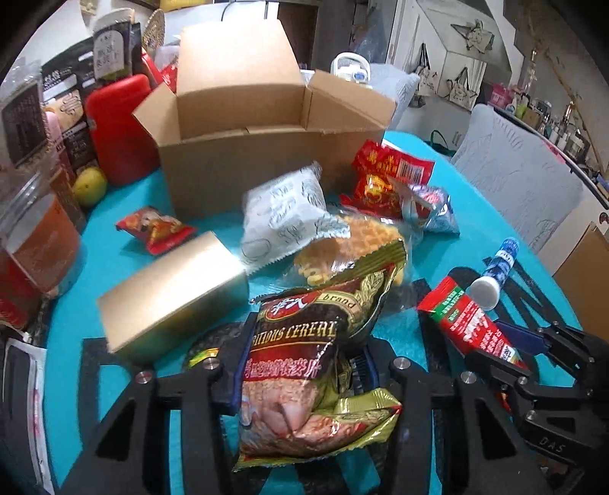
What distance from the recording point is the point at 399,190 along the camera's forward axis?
0.688ft

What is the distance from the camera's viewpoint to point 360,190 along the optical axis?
236mm

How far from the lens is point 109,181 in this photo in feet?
0.783

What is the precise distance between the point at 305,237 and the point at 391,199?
12.3 centimetres

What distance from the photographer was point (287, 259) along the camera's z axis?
193mm

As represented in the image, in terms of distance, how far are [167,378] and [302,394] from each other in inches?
2.05

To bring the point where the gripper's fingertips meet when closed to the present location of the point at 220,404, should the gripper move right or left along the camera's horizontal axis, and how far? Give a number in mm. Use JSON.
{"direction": "left", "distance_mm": 27}

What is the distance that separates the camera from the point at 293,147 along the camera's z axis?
0.639 ft

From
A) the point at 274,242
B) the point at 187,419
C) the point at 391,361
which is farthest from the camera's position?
the point at 274,242

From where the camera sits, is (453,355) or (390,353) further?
(453,355)

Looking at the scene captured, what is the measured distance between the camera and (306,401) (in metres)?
0.060

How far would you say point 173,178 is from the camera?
175mm

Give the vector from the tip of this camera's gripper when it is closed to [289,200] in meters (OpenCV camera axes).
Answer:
(-0.010, -0.077, 0.036)

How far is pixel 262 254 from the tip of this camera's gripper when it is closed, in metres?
0.061

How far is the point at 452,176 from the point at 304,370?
17.28 inches

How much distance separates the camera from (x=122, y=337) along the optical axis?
0.098 metres

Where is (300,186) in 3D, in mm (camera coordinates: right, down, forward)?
(-3, -55, 176)

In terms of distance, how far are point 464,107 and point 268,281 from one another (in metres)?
2.706

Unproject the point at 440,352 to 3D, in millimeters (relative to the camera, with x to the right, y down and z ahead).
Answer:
(106, 73, 149)

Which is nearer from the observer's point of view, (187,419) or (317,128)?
(187,419)

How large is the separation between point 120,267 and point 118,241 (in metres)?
0.039

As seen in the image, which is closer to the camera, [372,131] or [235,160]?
[235,160]

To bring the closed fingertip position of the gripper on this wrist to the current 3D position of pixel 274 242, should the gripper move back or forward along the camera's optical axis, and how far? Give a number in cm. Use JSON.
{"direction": "forward", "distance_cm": 3.3}

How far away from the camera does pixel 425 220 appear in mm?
197

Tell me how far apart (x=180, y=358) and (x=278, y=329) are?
94mm

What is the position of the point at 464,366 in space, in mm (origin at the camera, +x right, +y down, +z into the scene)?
(129, 87, 140)

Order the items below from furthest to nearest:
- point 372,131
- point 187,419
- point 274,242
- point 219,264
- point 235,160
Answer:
point 372,131, point 235,160, point 274,242, point 219,264, point 187,419
